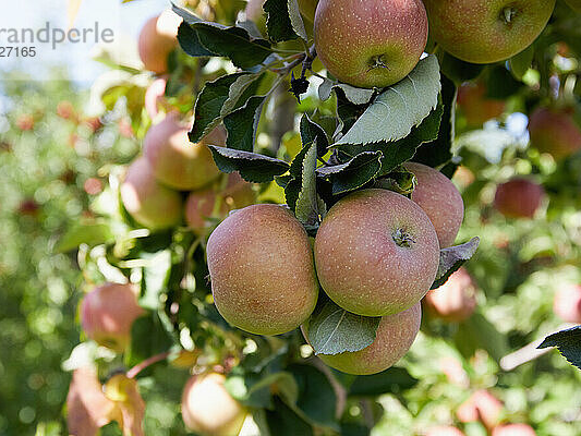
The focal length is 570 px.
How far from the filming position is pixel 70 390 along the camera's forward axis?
901 millimetres

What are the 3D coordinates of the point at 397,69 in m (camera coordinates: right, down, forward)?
(0.09, -0.12, 0.46)

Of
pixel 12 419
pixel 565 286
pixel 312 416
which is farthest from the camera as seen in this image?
pixel 12 419

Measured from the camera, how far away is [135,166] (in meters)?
0.92

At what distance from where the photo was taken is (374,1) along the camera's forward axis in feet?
1.46

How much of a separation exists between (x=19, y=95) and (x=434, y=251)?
4558 mm

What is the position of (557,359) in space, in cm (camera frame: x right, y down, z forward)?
(109, 58, 237)

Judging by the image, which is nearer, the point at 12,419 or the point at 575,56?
the point at 575,56

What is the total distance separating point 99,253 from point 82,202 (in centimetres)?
219

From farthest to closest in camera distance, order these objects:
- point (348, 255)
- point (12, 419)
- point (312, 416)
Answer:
point (12, 419)
point (312, 416)
point (348, 255)

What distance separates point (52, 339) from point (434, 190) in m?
2.99

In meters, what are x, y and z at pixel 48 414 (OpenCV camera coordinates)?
(-1.29, 1.05, 3.04)

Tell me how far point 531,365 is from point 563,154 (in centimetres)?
92

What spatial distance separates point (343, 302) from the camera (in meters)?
0.42

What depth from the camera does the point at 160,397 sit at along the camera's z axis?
129 inches

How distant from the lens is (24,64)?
5511 millimetres

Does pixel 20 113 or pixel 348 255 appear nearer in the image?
pixel 348 255

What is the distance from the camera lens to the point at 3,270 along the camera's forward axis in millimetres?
3650

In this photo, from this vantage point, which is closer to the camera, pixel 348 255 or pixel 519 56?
pixel 348 255

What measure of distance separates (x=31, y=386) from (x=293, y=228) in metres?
3.21

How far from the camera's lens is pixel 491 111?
1174 mm

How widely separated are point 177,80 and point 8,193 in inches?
126

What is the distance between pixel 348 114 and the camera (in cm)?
48
